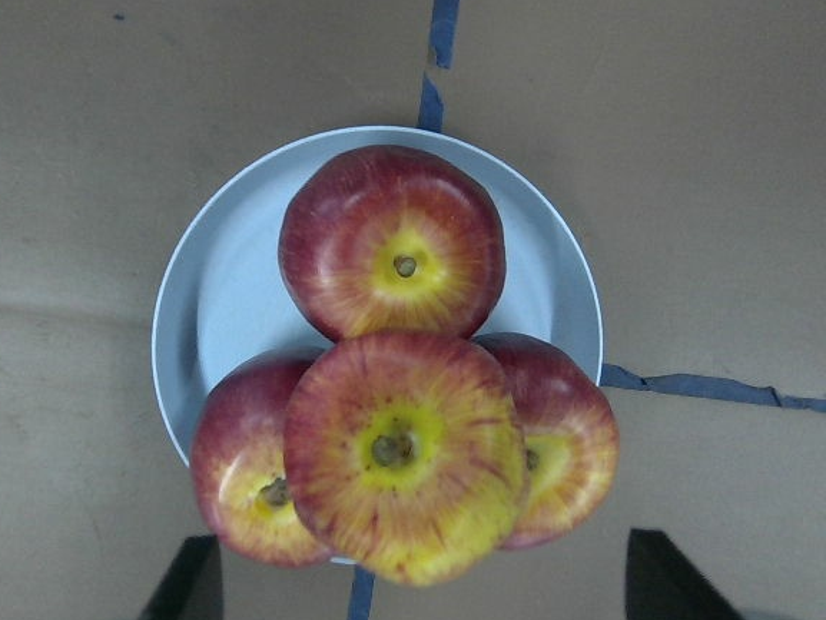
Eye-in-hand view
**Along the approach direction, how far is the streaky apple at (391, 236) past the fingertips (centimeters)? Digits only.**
5.6

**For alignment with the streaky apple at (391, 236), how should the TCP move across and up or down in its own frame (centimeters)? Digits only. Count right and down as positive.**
-0.6, -7.5

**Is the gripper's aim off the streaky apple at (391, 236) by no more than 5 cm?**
no

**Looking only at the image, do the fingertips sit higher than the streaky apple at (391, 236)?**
no

